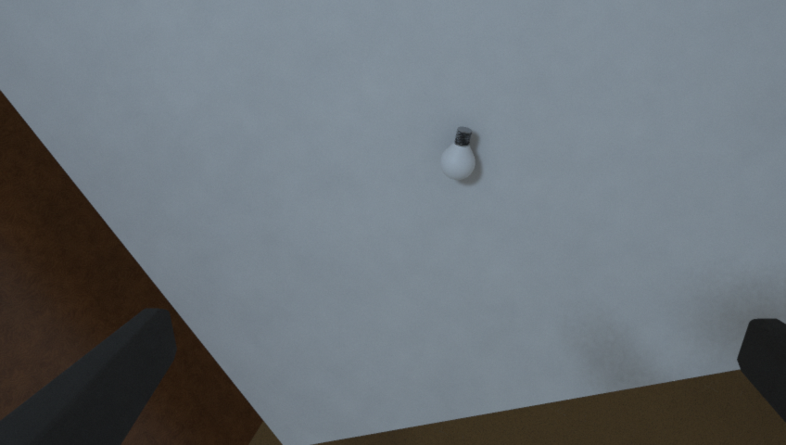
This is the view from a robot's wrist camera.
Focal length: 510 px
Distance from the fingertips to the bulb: 0.306 metres.
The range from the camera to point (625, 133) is 0.374 metres.
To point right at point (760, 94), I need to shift 0.223 metres to the right and 0.002 metres up.
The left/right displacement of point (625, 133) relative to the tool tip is 0.150 metres to the right.
